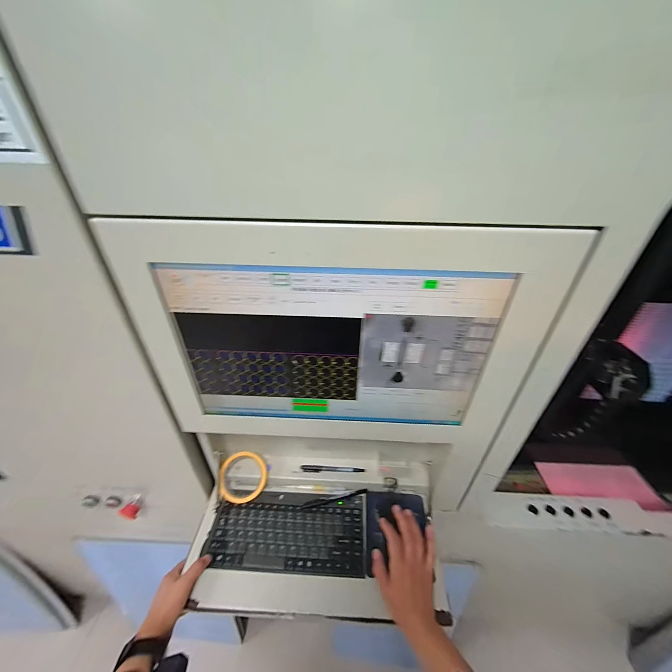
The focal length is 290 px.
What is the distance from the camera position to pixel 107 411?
111.7cm

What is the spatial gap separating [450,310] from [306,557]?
1.639 feet

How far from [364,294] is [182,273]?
21.2 centimetres

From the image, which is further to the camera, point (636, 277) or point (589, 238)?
point (636, 277)

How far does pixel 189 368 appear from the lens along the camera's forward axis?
16.05 inches

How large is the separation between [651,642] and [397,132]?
5.335ft

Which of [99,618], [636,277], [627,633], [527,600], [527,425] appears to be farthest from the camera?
[527,600]

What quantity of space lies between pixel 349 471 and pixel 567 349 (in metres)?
0.455

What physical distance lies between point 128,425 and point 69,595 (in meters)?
0.629

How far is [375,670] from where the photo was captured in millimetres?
934

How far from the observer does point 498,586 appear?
1.264m

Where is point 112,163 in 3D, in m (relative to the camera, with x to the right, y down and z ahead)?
(-0.253, -0.195, 0.326)

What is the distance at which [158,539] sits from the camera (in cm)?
120.5

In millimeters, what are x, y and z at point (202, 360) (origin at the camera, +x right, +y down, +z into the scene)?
(-187, 34, 404)

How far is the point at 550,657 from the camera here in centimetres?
108.4

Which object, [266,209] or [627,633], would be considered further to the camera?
[627,633]

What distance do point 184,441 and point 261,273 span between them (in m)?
0.376

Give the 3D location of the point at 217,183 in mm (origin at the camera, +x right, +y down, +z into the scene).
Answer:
(-204, -263, 497)

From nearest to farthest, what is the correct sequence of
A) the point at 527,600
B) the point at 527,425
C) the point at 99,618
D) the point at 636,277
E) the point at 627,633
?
the point at 527,425 < the point at 636,277 < the point at 627,633 < the point at 99,618 < the point at 527,600

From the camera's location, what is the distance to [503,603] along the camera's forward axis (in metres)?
1.234

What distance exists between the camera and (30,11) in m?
0.237

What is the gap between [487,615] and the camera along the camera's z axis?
124.5 cm

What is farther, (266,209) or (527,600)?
(527,600)
